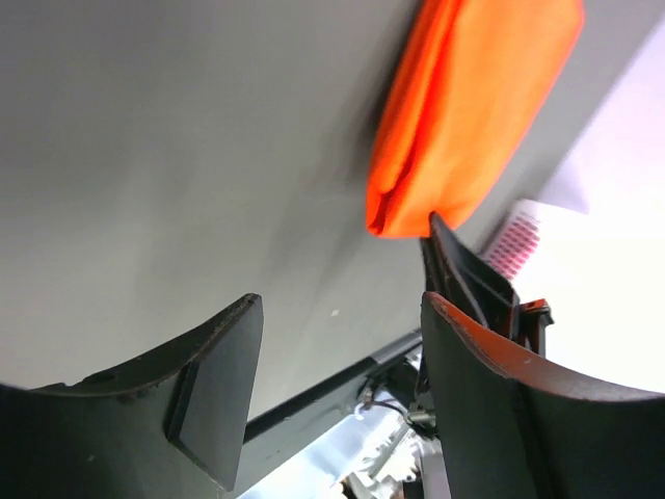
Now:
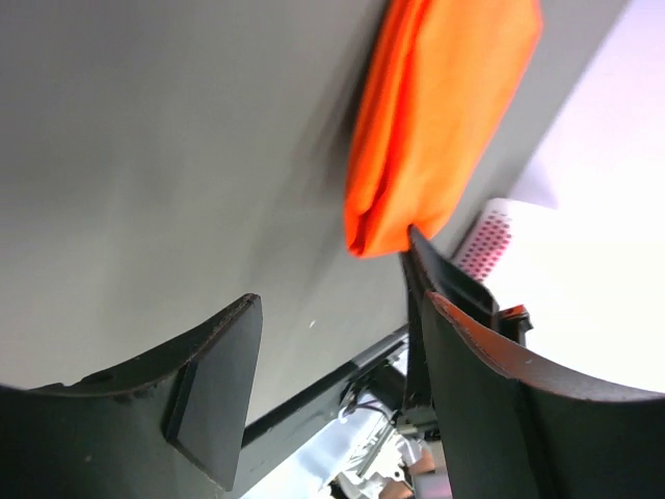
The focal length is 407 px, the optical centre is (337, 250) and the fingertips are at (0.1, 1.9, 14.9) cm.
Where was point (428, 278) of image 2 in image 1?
[448, 265]
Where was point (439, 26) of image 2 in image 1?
[477, 9]
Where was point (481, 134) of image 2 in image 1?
[515, 128]
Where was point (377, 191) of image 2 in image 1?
[402, 172]
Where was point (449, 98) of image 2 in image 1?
[484, 85]
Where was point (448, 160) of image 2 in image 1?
[476, 149]
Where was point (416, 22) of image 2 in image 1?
[454, 4]
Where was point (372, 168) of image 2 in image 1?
[399, 148]
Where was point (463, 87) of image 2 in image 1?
[499, 75]
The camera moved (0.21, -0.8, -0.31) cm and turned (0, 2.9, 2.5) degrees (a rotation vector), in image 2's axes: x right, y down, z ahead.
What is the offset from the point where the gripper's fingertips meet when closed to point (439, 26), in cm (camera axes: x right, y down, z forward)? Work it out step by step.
In image 1: (477, 9)
Lens distortion: small
With the camera's turn undone = (477, 9) rotated by (0, -2.9, -2.5) degrees = (444, 7)
Shift in y = 7 - 26 = -19 px
Pixels from centre = 7 - 250 = -243 px
Depth = (focal length * move down - pixels from centre * move ahead) / shift = (407 * (-0.8) - (-243) * (-0.31)) / (-19) = (-325.6 - 75.33) / (-19) = -400.93 / (-19) = 21.1 cm
Right of the camera = (x - centre x) * depth / focal length = (439 - 337) * 21.1 / 407 = 5.3 cm
Down from the camera = (y - centre y) * depth / focal length = (26 - 250) * 21.1 / 407 = -11.6 cm
From the fingertips = (right, down, depth) - fingertips = (5.3, -11.6, 21.1) - (0.1, 1.9, 14.9) = (5.2, -13.5, 6.2) cm
Between the fingers? no
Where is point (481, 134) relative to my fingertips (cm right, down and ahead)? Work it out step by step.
In image 1: (515, 128)
Lens distortion: small
With the camera's turn undone = (515, 128) rotated by (0, -2.9, -2.5) degrees = (486, 123)
Shift in y = 123 - 134 = -11 px
Pixels from centre = 123 - 250 = -127 px
Depth = (focal length * move down - pixels from centre * move ahead) / shift = (407 * (-0.8) - (-127) * (-0.31)) / (-11) = (-325.6 - 39.37) / (-11) = -364.97 / (-11) = 33.2 cm
Right of the camera = (x - centre x) * depth / focal length = (481 - 337) * 33.2 / 407 = 11.7 cm
Down from the camera = (y - centre y) * depth / focal length = (134 - 250) * 33.2 / 407 = -9.5 cm
From the fingertips = (right, down, depth) - fingertips = (11.7, -9.5, 33.2) - (0.1, 1.9, 14.9) = (11.6, -11.4, 18.3) cm
Between the fingers? no
